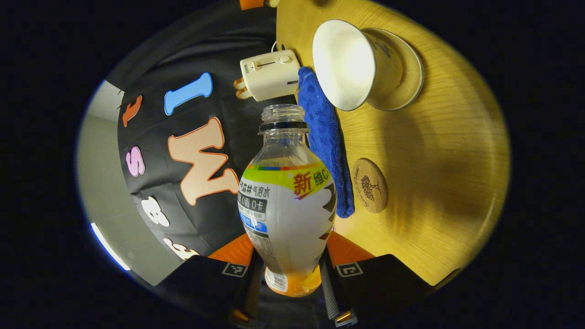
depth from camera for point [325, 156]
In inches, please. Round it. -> The camera is 13in from point [325, 156].
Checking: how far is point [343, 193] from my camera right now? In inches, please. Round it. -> Maybe 13in.
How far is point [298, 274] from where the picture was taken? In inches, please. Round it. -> I'd estimate 4in.
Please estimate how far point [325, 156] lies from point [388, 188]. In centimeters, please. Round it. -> I get 18cm.
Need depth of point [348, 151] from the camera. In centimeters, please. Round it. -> The depth is 28cm.
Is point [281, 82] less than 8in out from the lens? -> No
